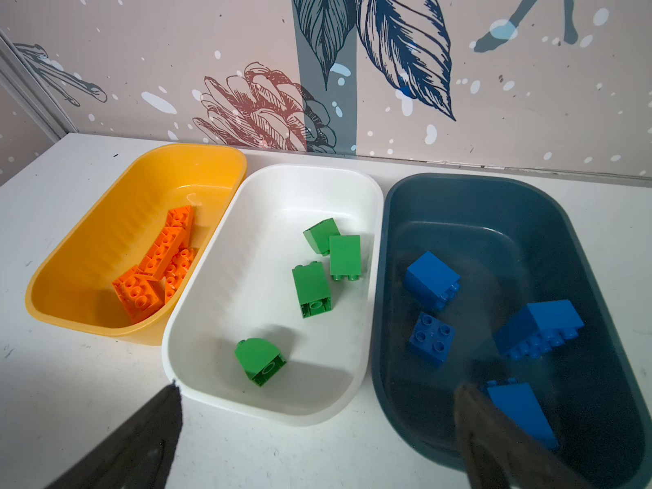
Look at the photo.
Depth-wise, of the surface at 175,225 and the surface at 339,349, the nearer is the surface at 339,349.
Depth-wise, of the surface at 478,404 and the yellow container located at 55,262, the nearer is the surface at 478,404.
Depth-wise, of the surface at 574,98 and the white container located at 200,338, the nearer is the white container located at 200,338.
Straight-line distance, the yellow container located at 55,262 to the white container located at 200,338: 7 inches.
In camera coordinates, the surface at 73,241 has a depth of 11 inches.
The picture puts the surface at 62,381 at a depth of 10 inches.
